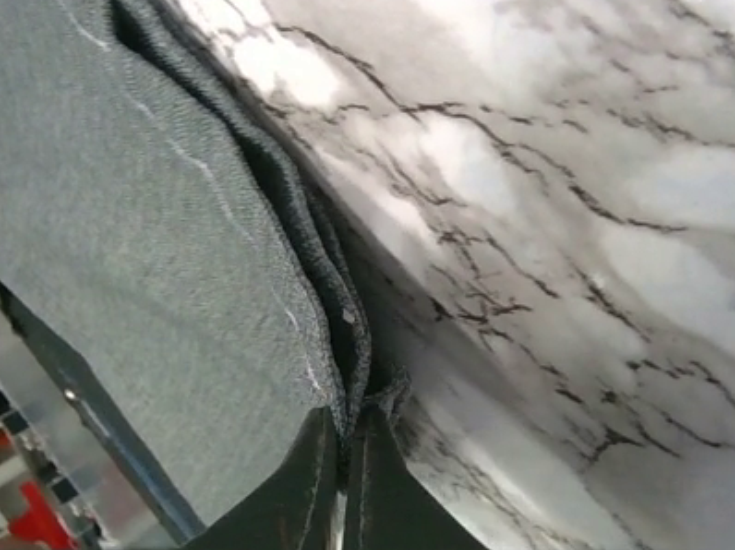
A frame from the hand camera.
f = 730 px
Input: I need to know: is point (x=405, y=484) over 4.9 centimeters from the camera?
Output: Yep
Input: Distance of point (x=181, y=292) from the lens, in centimetres?
Output: ~23.4 centimeters
Input: Point (x=30, y=425) or point (x=289, y=146): which one is nearer the camera?
Output: Point (x=289, y=146)
Input: depth of point (x=100, y=362)
Use centimetres.
Output: ~36.0 centimeters
